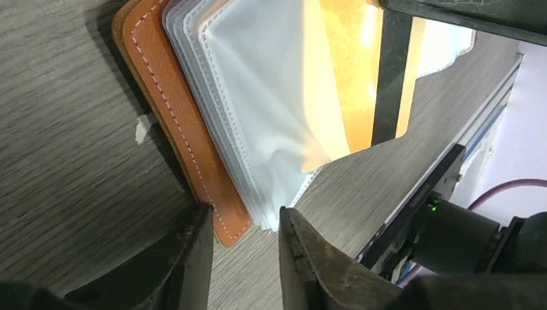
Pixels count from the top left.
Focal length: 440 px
> What's the distance to the surface at 257,86 from the camera position? Report lengths in centimetres.
12.5 cm.
> What's the distance to the surface at 360,145 from the camera position? Report lengths in centimetres.
17.7 cm.
> What's the distance to the surface at 365,153 from the camera position? Report lengths in centimetres.
25.5 cm.
> What's the distance to the surface at 135,163 from the camera position? Report lengths in centimetres.
11.7 cm.
> What's the distance to the surface at 154,53 from the camera position? Report lengths in centimetres.
10.0 cm.
> What's the distance to the surface at 349,157 from the camera position? Report lengths in centimetres.
23.8 cm.
> What distance is the surface at 74,215 from the camera at? Report lengths in centimetres.
10.7 cm.
